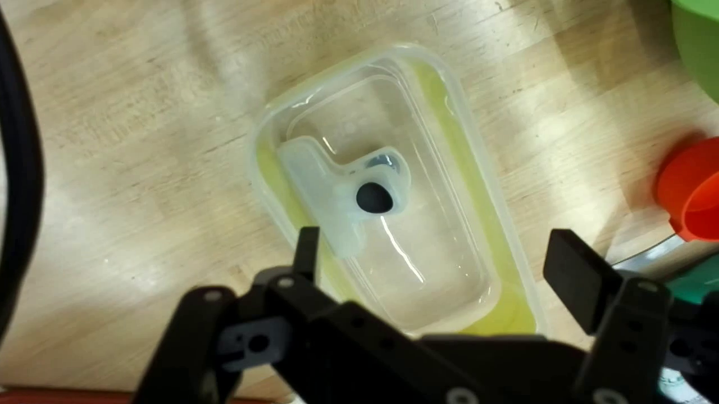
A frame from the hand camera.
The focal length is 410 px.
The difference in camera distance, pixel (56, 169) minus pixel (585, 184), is -2.3 inches.
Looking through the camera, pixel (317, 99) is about 10.0 inches away.
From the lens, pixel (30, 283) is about 10.9 inches away.
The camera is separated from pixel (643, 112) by 11.4 inches.
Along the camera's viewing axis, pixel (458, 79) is 10.3 inches out.
